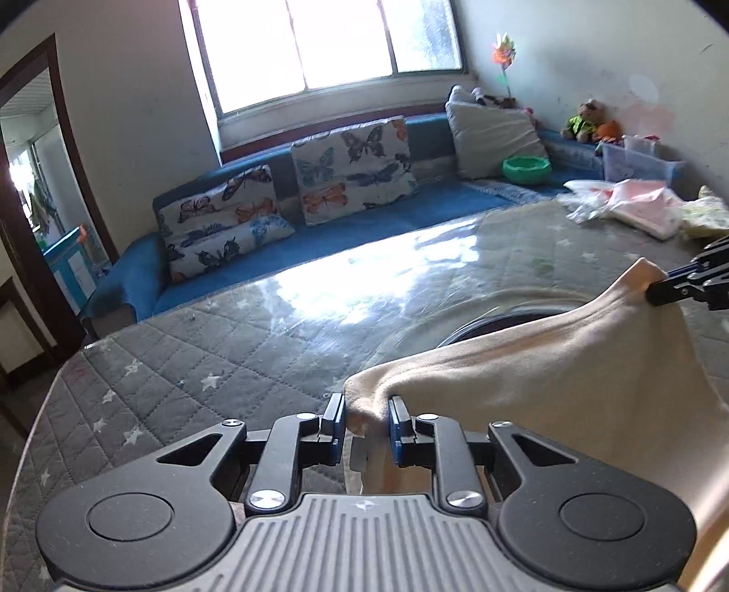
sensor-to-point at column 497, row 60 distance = 1.61 metres.
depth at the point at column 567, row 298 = 0.31 metres.
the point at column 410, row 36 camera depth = 2.02 metres.
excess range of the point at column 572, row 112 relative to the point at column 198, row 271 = 0.21 metres.
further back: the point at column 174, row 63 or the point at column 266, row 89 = The point at column 266, row 89.
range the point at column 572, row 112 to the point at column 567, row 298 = 2.10 metres.
